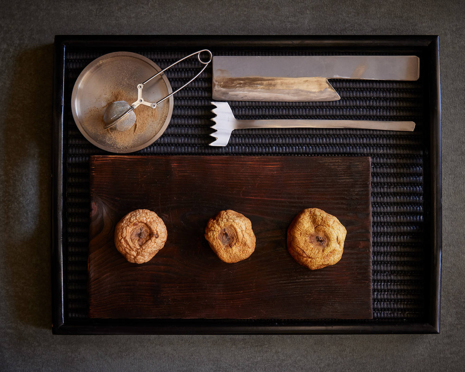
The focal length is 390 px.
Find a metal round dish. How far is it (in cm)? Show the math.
Pixel: (120, 88)
Edges: (89, 64), (155, 140)
Size in the image = sqrt((155 - 89)^2 + (140 - 64)^2) = 101 px
Real size ≈ 11.5 cm
Distance from the camera = focal length * real size / size in the image = 390 * 11.5 / 101 = 44.4 cm
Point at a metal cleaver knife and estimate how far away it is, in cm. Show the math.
Pixel: (302, 75)
Edges: (214, 82), (419, 67)
Size in the image = sqrt((419 - 214)^2 + (82 - 67)^2) = 206 px
Real size ≈ 23.5 cm
Distance from the camera = focal length * real size / size in the image = 390 * 23.5 / 206 = 44.5 cm
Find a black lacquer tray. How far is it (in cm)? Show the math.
Pixel: (191, 135)
Edges: (54, 163), (439, 180)
Size in the image = sqrt((439 - 54)^2 + (180 - 163)^2) = 385 px
Real size ≈ 44.4 cm
Distance from the camera = focal length * real size / size in the image = 390 * 44.4 / 385 = 45.0 cm
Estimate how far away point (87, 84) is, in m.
0.44
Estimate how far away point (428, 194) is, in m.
0.45
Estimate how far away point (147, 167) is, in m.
0.43
